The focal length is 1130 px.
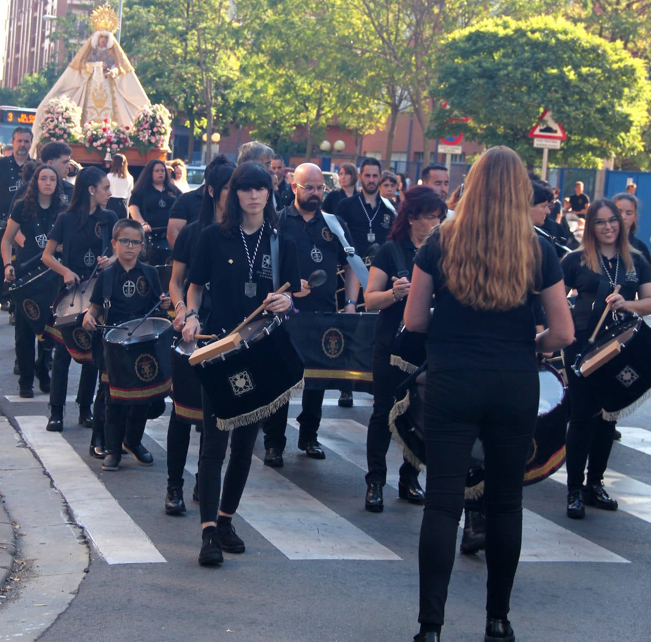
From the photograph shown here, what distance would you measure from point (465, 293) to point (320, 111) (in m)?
44.5

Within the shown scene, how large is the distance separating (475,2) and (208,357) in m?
31.1

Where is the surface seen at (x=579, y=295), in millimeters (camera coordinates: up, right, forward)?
(160, 1601, 7096)

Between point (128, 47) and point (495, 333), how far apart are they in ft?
179

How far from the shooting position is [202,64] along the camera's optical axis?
2086 inches

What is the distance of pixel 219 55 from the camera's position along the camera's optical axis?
2089 inches

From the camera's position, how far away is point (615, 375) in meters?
6.64

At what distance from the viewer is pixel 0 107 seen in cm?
4544

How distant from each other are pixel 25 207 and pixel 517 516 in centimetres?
616

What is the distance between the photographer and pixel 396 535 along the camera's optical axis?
6.17 m

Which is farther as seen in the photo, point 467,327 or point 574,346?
point 574,346

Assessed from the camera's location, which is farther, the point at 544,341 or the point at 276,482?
the point at 276,482

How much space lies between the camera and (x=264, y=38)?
3867 cm

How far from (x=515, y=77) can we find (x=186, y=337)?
908 inches

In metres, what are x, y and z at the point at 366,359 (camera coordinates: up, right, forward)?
(-0.27, 0.29, 7.84)

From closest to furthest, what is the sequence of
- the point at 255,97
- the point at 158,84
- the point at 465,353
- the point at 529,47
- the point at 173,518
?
the point at 465,353, the point at 173,518, the point at 529,47, the point at 255,97, the point at 158,84

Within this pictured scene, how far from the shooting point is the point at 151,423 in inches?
345

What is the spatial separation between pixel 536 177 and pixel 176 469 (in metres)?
4.58

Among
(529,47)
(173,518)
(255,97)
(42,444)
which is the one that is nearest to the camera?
(173,518)

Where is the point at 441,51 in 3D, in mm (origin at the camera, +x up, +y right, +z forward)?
(8132, 3504, 33876)

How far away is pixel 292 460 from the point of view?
25.9 ft

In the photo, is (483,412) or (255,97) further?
(255,97)

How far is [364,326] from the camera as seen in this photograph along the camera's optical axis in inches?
309
